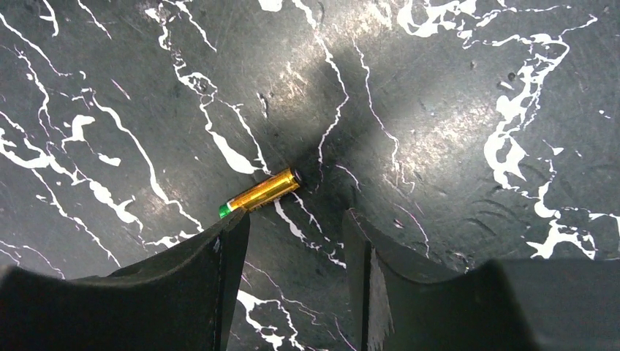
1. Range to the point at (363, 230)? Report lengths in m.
0.110 m.
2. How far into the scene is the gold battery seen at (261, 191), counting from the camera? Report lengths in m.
0.151 m.
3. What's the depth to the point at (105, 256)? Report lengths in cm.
17.5 cm.
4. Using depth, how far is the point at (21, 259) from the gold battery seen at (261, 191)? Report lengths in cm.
15.0 cm.
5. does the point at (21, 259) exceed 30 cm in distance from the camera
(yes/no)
No.
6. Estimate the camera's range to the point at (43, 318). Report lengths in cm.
3.8 cm.
